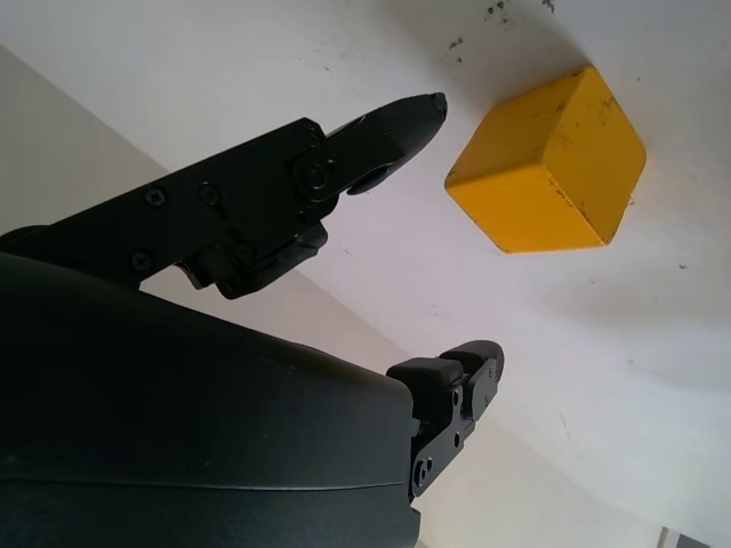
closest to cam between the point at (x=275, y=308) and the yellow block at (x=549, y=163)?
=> yellow block at (x=549, y=163)
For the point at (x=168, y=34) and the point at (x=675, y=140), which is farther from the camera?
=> point at (x=168, y=34)
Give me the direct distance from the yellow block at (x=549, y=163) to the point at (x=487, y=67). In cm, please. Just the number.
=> 6.2
